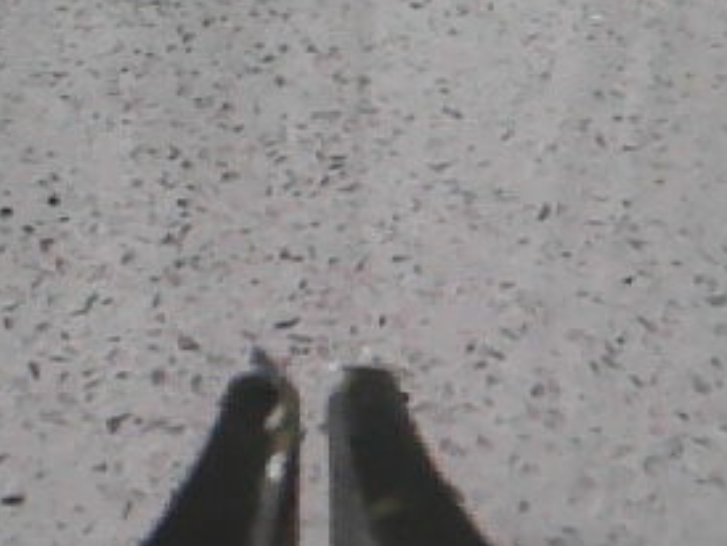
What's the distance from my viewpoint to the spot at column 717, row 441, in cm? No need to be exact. 17 cm.
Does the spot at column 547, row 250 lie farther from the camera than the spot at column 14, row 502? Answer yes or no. Yes.
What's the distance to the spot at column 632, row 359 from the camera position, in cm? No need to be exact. 18 cm.
